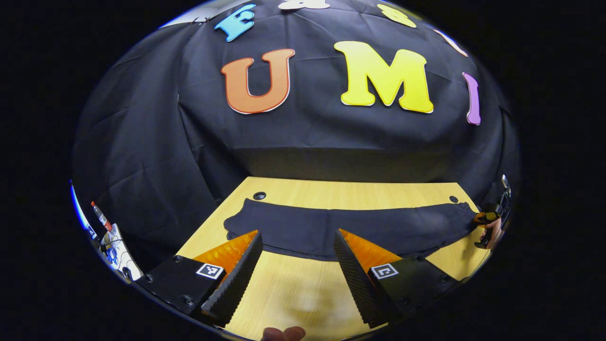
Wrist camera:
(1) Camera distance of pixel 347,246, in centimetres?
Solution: 11.2 centimetres.
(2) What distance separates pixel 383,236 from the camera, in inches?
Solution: 13.4 inches.
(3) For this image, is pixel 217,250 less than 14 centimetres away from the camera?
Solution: Yep.
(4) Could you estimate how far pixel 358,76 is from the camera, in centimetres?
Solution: 35.9 centimetres.
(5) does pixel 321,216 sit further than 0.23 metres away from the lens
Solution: Yep.
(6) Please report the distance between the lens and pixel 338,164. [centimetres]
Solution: 56.0 centimetres.
